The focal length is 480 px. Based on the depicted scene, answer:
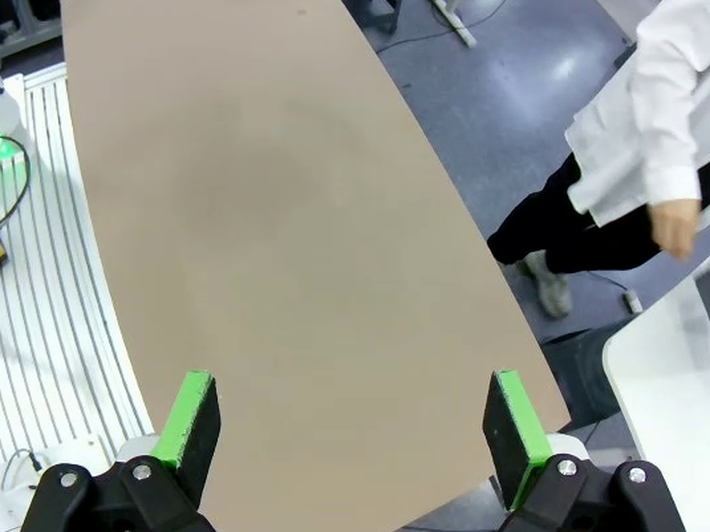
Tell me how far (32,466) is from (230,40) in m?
0.85

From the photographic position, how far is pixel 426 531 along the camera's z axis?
1433 millimetres

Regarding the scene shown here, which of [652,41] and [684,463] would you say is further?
[684,463]

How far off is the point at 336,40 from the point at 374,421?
723mm

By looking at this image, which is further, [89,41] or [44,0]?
[44,0]

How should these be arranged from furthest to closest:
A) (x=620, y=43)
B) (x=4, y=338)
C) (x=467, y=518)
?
1. (x=620, y=43)
2. (x=467, y=518)
3. (x=4, y=338)

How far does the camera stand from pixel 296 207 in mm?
750

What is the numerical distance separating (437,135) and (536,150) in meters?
0.52

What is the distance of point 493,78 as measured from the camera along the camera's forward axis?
2262mm

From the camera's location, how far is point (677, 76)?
622 mm

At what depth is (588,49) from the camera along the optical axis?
2624 mm

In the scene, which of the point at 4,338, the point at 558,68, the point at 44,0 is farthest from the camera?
the point at 558,68

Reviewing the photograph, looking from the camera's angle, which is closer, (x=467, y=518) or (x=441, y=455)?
(x=441, y=455)

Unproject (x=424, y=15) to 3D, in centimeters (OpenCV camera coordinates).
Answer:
(38.3, -135.3, 234.3)

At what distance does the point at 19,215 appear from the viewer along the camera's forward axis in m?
0.77

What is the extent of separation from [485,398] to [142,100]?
762 millimetres

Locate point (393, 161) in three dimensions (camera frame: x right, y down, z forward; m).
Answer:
(0.068, -0.182, 0.824)

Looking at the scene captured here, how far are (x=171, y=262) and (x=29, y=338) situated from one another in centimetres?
32.8

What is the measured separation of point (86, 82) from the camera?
745mm

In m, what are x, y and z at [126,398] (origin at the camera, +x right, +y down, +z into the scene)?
(-0.376, 0.222, 0.715)

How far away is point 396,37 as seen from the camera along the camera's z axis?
2.22 metres

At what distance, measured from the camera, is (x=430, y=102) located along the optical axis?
6.886 ft

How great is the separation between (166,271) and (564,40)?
9.417 ft
